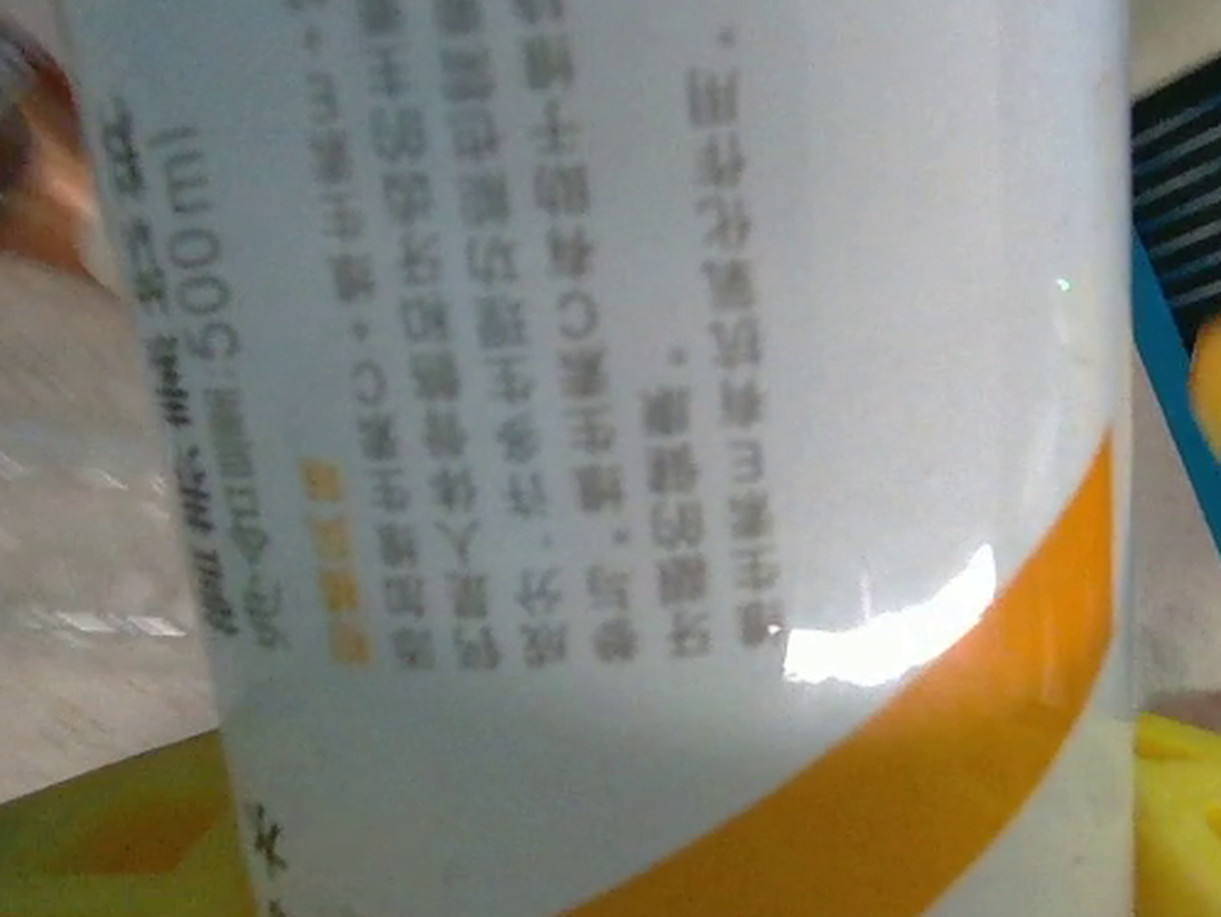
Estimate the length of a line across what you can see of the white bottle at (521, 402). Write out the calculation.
Actual size ≈ 5.5 cm
Edge pixels: (160, 402), (1129, 402)
Apparent size = 1129 − 160 = 969 px
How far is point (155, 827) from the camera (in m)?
0.065
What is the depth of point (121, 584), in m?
0.258
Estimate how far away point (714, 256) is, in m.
0.046
